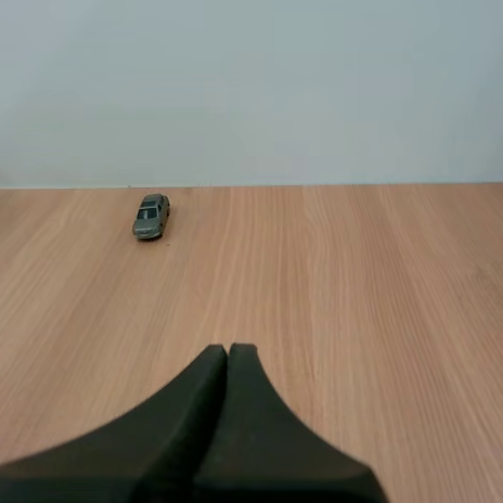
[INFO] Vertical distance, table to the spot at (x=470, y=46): 146 mm
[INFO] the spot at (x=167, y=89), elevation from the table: 110 mm
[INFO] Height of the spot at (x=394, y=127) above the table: 66 mm
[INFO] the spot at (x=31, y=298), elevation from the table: 0 mm
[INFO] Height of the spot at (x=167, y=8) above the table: 184 mm
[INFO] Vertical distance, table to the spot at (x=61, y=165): 29 mm
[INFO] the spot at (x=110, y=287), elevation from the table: 0 mm
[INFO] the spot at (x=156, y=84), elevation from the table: 116 mm
